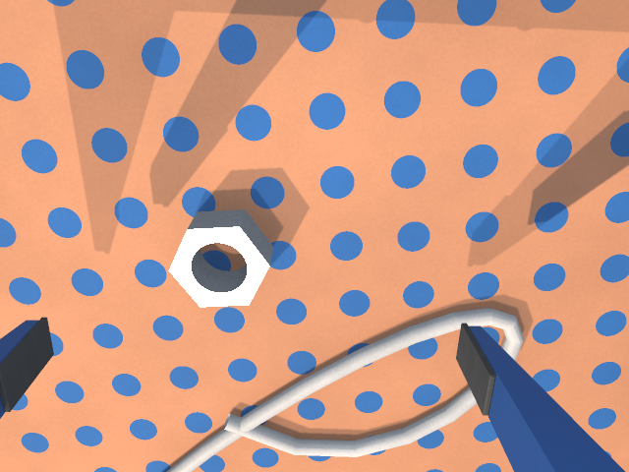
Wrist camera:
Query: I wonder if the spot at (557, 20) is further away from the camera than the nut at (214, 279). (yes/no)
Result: No
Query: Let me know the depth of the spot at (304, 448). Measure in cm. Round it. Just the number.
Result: 19
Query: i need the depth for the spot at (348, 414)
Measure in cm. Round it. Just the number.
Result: 19
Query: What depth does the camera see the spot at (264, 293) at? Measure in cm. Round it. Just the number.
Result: 17
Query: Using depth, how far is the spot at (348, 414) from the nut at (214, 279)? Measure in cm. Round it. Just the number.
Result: 7
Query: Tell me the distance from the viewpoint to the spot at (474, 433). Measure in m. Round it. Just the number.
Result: 0.19
